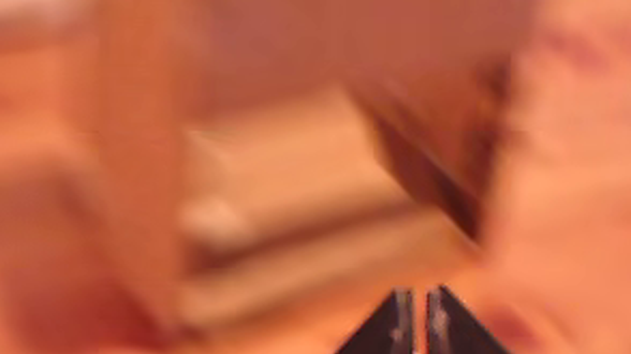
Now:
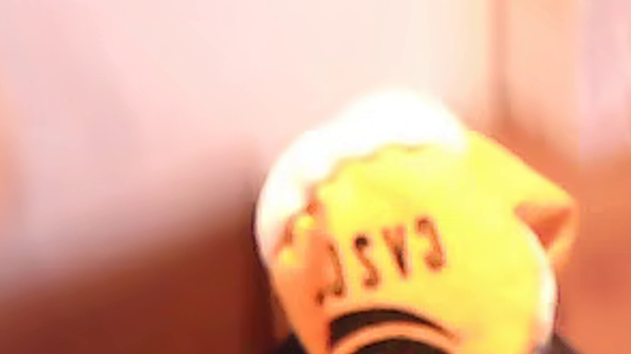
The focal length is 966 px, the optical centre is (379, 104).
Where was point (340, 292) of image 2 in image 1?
moved
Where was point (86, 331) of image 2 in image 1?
out of view
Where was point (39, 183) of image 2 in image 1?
out of view
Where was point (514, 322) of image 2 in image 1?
moved
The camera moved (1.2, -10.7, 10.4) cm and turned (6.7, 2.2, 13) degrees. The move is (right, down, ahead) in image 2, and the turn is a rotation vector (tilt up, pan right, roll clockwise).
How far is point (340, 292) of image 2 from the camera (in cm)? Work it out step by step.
Match in image 1: it moved, so can't triangulate
Depth by eye ≈ 9.4 cm
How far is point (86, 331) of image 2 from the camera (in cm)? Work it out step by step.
Match in image 1: out of view, so can't triangulate
Depth by eye ≈ 56.6 cm
